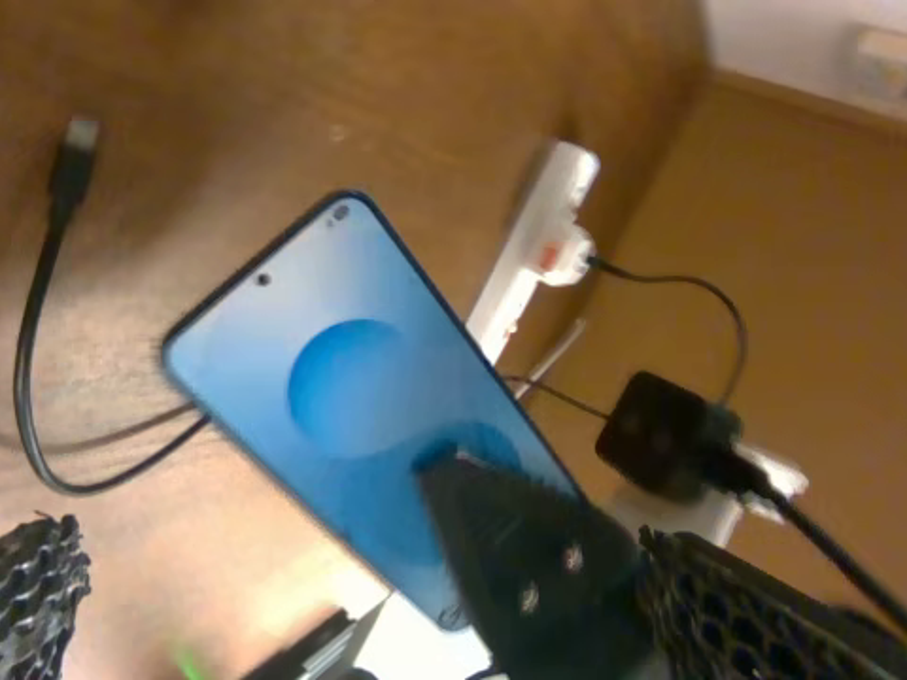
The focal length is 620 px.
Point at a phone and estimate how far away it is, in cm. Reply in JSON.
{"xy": [325, 357], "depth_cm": 18.0}
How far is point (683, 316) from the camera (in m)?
0.814
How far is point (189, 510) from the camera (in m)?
0.340
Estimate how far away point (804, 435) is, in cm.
73.5
